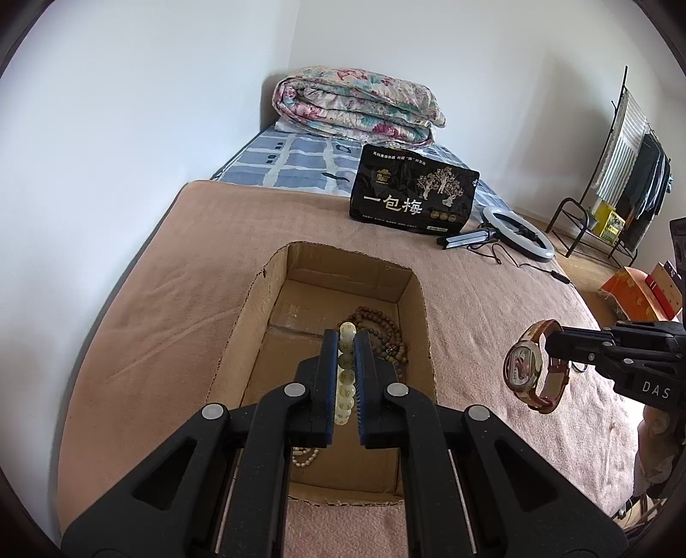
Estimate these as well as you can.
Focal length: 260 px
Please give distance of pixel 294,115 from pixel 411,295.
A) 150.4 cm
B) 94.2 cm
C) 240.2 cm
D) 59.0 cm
B
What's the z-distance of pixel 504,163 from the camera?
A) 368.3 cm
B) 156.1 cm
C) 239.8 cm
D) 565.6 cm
B
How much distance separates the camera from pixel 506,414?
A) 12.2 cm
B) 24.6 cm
B
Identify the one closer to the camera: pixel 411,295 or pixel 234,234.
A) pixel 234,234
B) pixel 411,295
B
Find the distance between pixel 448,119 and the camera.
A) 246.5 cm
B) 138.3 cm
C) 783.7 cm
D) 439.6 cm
B
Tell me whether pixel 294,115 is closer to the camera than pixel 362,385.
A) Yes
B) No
B
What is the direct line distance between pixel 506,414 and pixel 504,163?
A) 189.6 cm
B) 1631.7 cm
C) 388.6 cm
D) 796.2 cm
A
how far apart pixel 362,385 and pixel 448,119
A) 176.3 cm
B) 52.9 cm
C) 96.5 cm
A
